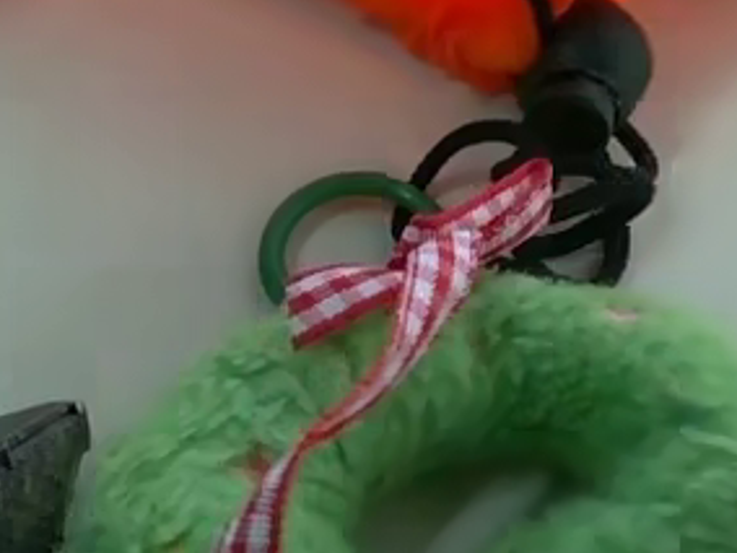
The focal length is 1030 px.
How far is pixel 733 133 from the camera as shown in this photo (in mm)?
129

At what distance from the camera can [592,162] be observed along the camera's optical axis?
0.395 ft

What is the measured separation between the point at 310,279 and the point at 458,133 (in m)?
0.040

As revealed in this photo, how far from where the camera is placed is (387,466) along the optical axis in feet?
0.301

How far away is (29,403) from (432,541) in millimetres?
46

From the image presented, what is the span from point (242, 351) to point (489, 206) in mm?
28

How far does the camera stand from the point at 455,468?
0.328 feet

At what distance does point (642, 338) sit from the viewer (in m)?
0.092

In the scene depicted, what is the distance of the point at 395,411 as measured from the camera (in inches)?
3.58

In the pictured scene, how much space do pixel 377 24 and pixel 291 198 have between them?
3.2cm

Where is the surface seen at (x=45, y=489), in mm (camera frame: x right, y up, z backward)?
(-28, -18, -87)

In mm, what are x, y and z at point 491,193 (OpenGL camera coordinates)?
(12, 8, -102)

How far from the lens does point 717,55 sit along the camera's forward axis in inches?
5.37

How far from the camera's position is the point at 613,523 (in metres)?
0.085

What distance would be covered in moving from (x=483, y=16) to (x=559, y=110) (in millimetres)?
18

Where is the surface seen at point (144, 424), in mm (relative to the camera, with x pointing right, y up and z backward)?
(-19, -13, -87)

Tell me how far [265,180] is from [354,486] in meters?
0.050

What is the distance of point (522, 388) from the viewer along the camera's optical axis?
96mm

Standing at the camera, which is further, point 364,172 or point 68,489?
point 364,172
